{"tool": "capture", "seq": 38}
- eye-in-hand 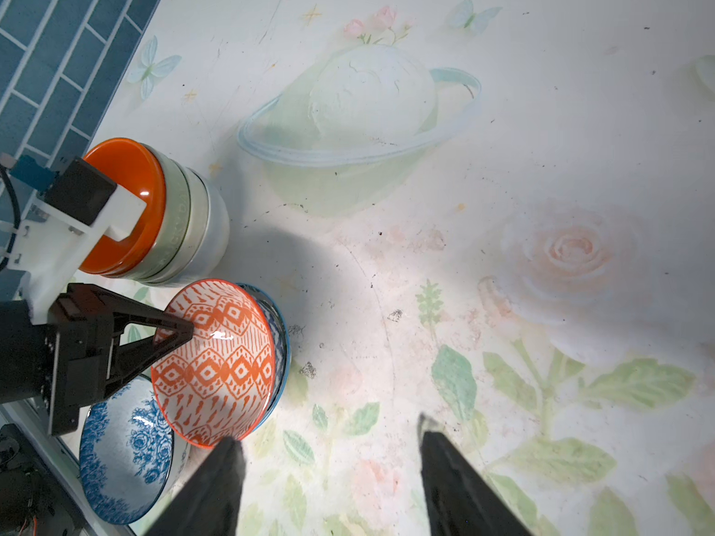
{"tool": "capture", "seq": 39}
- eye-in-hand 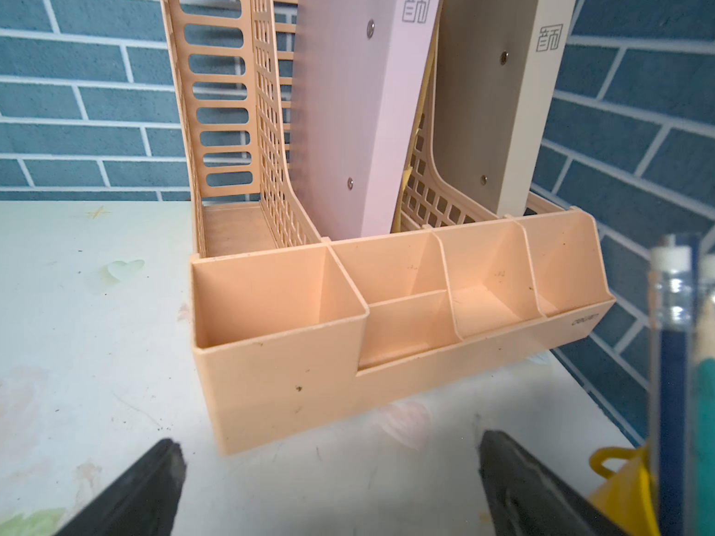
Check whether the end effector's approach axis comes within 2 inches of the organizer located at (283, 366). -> yes
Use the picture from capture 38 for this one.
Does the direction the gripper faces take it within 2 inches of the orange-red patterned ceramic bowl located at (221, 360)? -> no
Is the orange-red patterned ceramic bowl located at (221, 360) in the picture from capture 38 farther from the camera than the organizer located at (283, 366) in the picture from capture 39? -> yes
